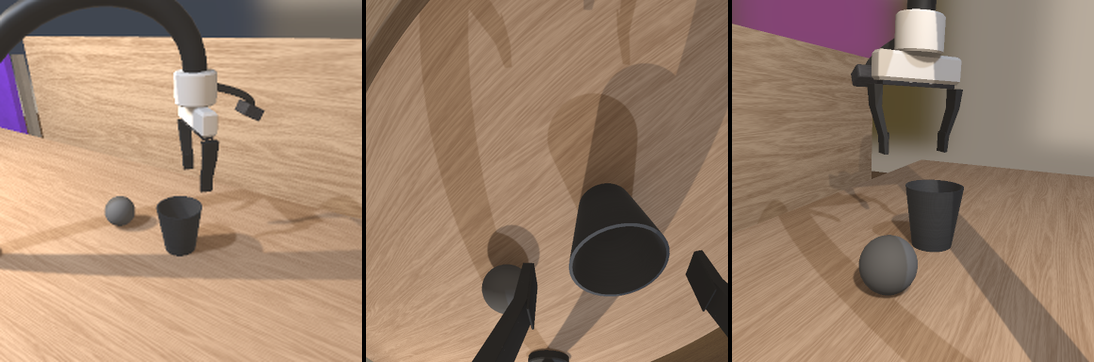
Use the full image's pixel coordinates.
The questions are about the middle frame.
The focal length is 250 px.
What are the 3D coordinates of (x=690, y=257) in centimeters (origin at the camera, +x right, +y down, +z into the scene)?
(20.7, 11.2, 30.9)

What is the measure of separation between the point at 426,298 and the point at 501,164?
315 mm

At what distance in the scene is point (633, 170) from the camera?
25.6 cm

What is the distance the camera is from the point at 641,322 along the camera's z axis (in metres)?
0.383

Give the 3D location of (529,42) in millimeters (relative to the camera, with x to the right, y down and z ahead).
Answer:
(-17, -128, 206)

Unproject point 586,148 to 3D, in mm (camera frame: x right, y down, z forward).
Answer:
(39, -33, 249)

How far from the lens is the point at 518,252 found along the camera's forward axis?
12.39 inches

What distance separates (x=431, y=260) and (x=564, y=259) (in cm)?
19.9

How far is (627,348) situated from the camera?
433 mm

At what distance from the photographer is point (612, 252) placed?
25.4cm

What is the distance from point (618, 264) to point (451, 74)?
0.842 ft

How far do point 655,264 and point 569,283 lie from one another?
163 mm

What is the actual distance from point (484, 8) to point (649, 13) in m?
0.155

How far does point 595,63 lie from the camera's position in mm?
211

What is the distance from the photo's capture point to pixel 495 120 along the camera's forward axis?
242 mm

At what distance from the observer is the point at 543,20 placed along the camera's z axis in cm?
19.6

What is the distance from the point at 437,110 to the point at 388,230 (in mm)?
206

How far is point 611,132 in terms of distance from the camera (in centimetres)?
24.0
